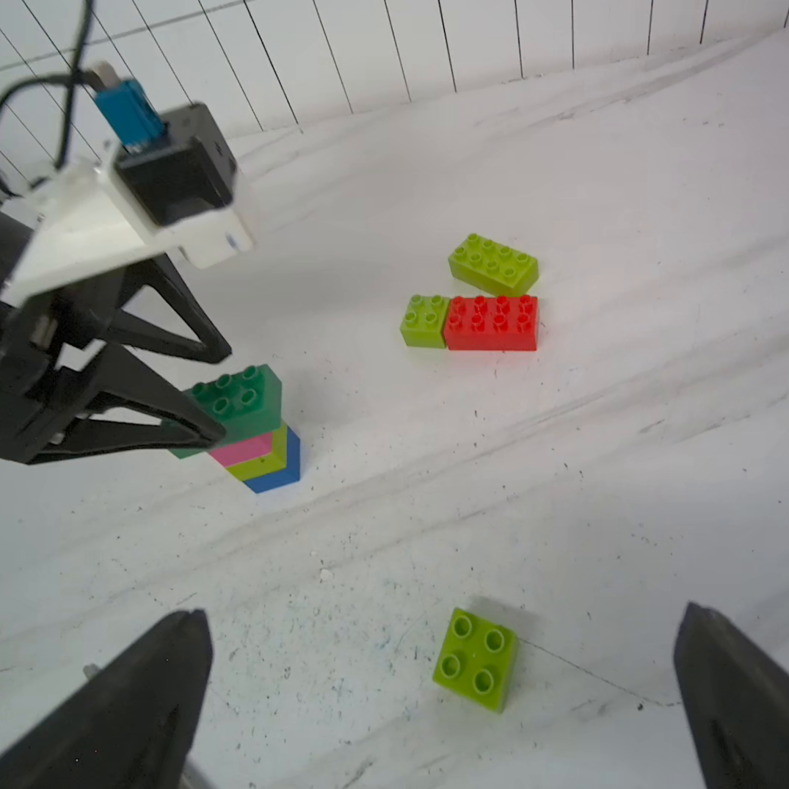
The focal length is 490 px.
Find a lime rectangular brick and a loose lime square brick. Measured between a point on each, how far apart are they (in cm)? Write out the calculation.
Lime rectangular brick: pixel (493, 265), depth ≈ 37.7 cm
Loose lime square brick: pixel (477, 657), depth ≈ 23.0 cm
Offset in the image plane ≈ 19.7 cm
Depth offset = 37.7 - 23.0 = 14.7 cm
Straight-line distance = √(offset in the image plane² + depth offset²) = √(19.7² + 14.7²) = 24.6 cm
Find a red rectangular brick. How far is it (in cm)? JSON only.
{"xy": [493, 323], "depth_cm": 33.9}
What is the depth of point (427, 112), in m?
0.579
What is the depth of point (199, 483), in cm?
34.8
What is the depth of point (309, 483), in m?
0.327
